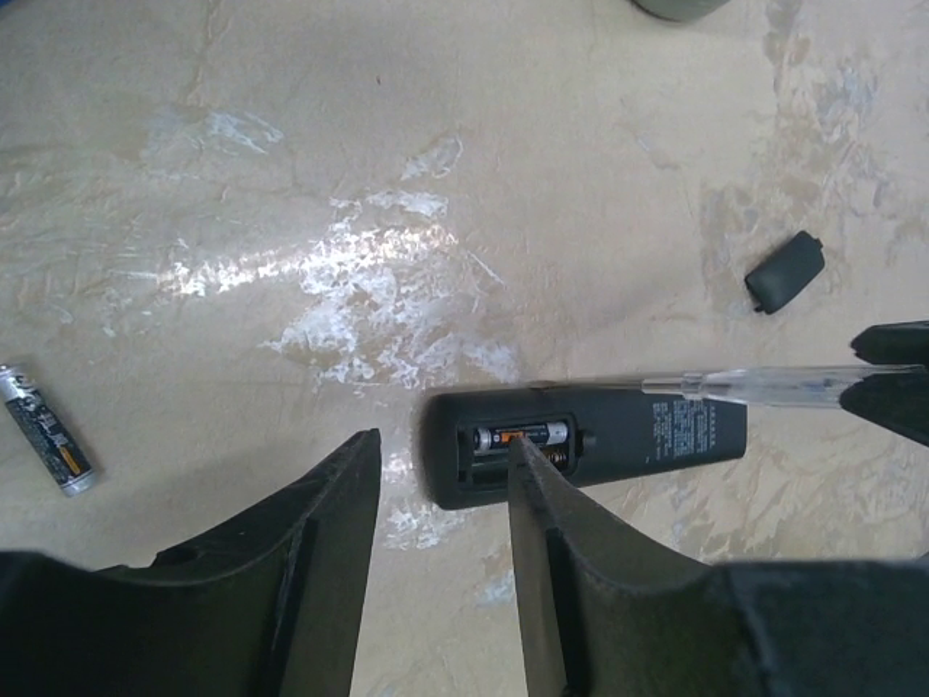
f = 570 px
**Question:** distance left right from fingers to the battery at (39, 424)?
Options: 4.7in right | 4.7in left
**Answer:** 4.7in left

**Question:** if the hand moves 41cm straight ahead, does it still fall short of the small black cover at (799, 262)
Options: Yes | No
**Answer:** No

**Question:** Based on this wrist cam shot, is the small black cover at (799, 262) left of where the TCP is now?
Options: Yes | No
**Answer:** No

